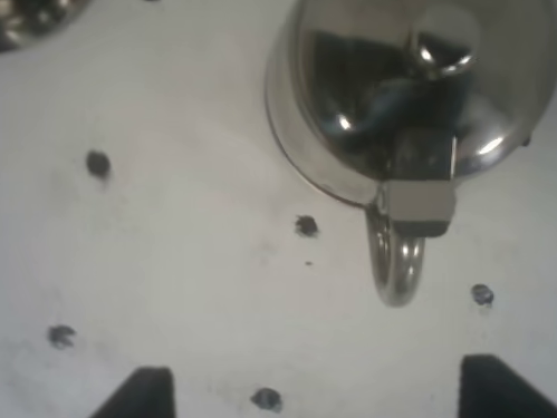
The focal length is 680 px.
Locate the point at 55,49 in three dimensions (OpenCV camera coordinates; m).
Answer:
(-0.090, -0.064, 0.279)

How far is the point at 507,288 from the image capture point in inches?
11.31

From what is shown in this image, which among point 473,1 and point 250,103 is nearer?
point 473,1

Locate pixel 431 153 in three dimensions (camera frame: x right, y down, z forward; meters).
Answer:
(0.042, -0.015, 0.188)

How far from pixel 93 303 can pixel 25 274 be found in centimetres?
3.0

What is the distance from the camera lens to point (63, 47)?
27.9cm

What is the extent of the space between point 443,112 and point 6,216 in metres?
0.187

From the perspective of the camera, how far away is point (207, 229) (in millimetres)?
284

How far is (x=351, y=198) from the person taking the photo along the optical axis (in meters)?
0.278

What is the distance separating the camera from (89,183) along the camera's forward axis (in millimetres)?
283

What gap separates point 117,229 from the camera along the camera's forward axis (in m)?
0.284

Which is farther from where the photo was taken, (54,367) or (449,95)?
(54,367)

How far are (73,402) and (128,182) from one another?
3.75 inches

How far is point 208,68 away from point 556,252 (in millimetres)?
165

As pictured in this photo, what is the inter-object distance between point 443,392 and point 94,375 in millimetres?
147

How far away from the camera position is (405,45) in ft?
0.604

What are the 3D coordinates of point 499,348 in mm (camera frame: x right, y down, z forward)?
(94, 59, 288)

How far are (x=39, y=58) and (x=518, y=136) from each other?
0.190m

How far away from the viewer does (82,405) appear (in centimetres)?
28.6

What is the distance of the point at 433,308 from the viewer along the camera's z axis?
11.29 inches
